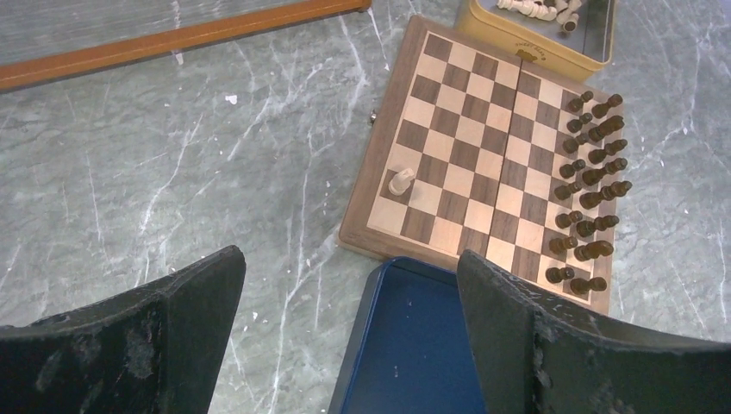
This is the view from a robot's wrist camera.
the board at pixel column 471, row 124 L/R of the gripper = right
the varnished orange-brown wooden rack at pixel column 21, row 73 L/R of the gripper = left
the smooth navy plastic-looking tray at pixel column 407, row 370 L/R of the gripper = right
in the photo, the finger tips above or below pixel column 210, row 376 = above
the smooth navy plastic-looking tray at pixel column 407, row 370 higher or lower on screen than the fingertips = lower
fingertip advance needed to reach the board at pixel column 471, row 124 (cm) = 25.1
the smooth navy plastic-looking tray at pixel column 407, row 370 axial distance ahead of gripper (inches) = 0.8
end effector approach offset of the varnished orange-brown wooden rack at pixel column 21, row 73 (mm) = 228
